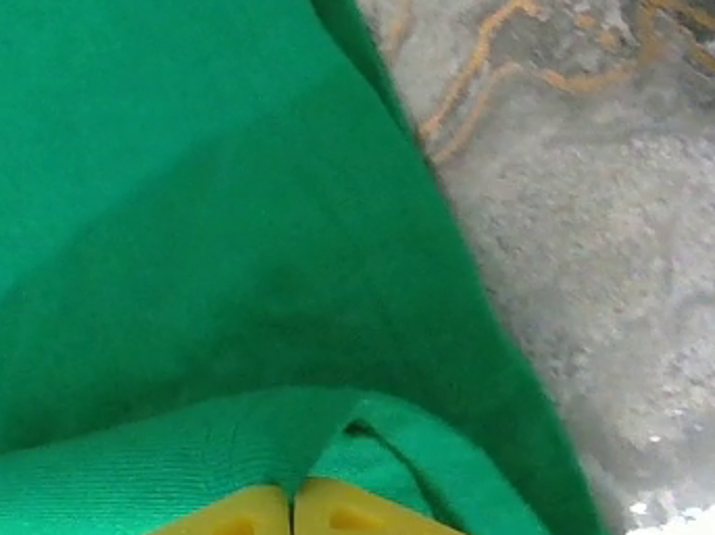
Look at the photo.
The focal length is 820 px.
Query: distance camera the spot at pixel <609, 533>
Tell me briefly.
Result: Approximately 15.2 cm.
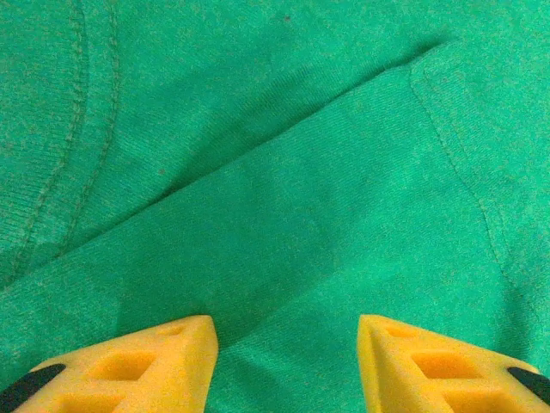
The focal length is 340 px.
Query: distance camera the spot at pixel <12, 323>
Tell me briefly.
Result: Approximately 7.8 cm.
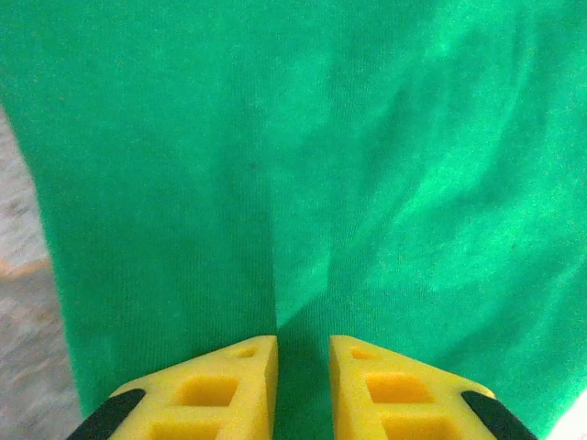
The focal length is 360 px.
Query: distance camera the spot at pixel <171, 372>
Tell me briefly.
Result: Approximately 7.0 cm.
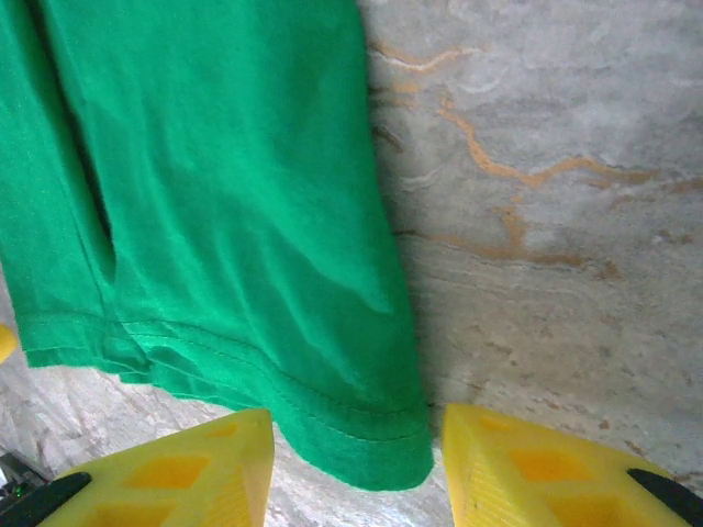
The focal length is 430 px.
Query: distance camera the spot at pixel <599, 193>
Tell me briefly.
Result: Approximately 6.9 cm.
